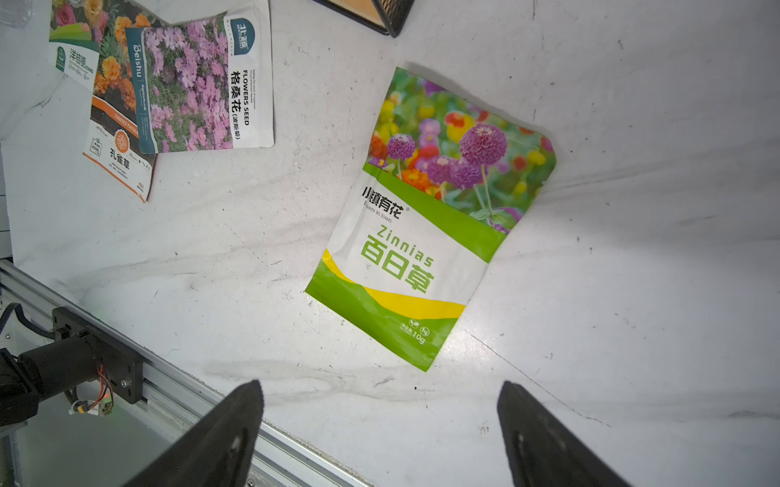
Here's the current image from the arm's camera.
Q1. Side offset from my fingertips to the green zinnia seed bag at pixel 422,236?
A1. It comes to 1.1 in to the right.

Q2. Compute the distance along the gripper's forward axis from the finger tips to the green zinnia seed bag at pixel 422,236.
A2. The green zinnia seed bag at pixel 422,236 is 4.6 in ahead.

